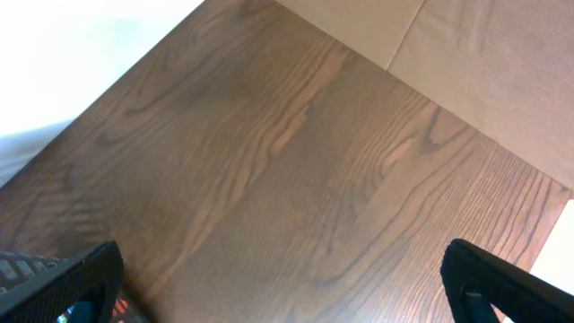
> The surface at x=517, y=283 or the surface at x=179, y=83: which one is farther away from the camera?
The surface at x=179, y=83.
> Looking at this photo, would you say the surface at x=199, y=76 is nearer to the camera than the surface at x=183, y=217? Yes or no?
No.
> Estimate how far from the lens the surface at x=80, y=127 is. In mm, please.
About 561 millimetres.
> Find the distance between the surface at x=453, y=18 and the camera. In mm, please.
About 411 millimetres.
> In three-dimensional space, how far apart are the surface at x=447, y=112 and the surface at x=179, y=83, in mm?
About 529 millimetres.
> What's the camera's distance to the surface at x=447, y=112, in mm?
About 557 millimetres.
